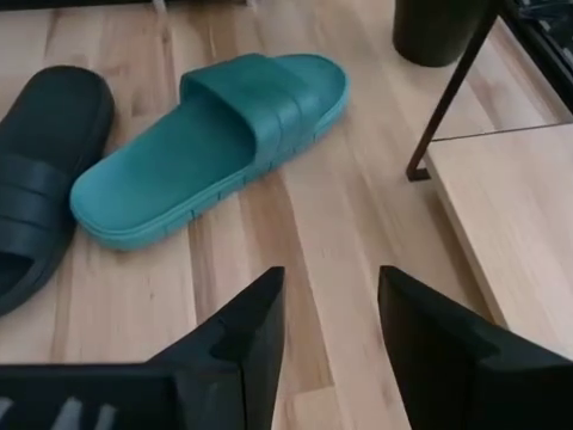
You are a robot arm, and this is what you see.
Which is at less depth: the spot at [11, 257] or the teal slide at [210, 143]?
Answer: the spot at [11, 257]
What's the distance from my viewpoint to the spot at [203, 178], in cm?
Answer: 30.6 cm
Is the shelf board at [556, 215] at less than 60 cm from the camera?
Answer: yes
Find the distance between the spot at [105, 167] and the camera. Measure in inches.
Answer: 11.9 in
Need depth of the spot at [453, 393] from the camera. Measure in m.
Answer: 0.065 m
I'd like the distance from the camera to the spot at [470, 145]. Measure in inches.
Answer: 12.1 in
